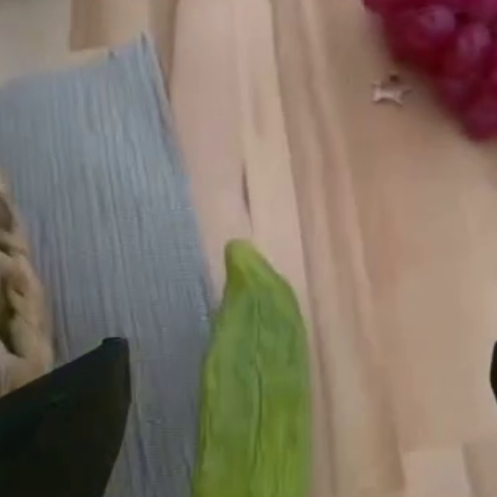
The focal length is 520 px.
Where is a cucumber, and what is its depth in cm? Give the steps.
Pixel: (251, 477)
Opposite edges: (201, 397), (308, 402)
Size in pixels = √((308 - 201)² + (402 - 397)²) = 107 px
Actual size ≈ 3.6 cm
Depth = focal length · actual size / size in pixels = 520 · 3.6 / 107 = 17.5 cm
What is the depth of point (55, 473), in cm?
7.5
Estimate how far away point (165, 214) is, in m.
0.24
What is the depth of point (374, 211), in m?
0.23
